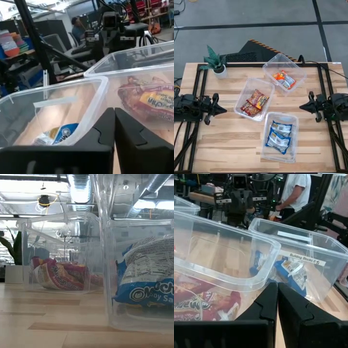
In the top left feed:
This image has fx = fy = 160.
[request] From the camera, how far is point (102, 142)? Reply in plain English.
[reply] That's 2.4 inches.
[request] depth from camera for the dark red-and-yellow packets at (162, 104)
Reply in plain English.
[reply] Its depth is about 11.6 inches.
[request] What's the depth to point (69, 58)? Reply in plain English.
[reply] The depth is 31.1 inches.
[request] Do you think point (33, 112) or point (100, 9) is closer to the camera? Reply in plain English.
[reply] Point (33, 112), I think.
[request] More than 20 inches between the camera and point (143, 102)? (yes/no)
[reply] No
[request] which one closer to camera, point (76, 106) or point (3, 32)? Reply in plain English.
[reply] Point (76, 106) is nearer.
